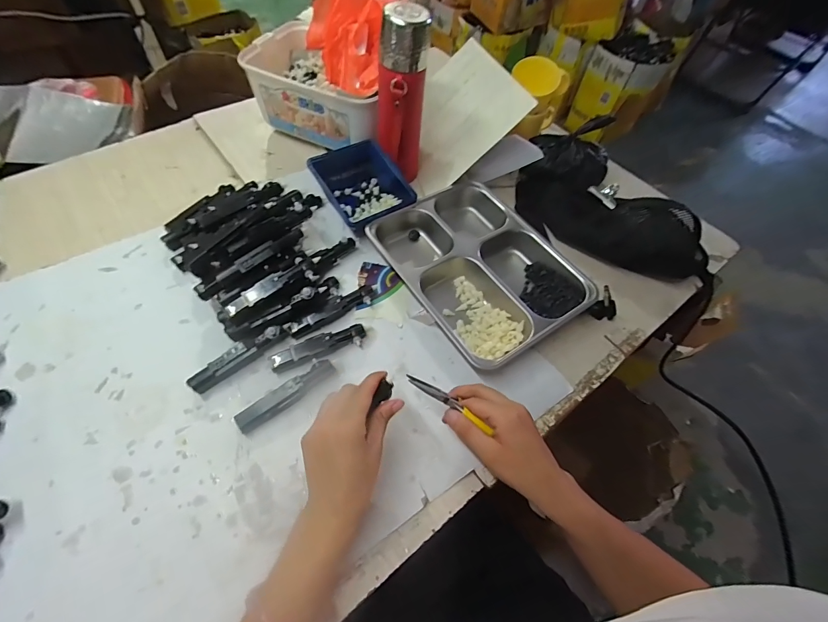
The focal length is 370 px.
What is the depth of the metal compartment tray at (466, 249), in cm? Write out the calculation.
Opposite edges: (423, 198), (539, 341)
Real size ~ 26.0 cm
Apparent size = sqrt((539 - 423)**2 + (341 - 198)**2) = 184 px
Depth = focal length * real size / apparent size = 370 * 26.0 / 184 = 52.3 cm
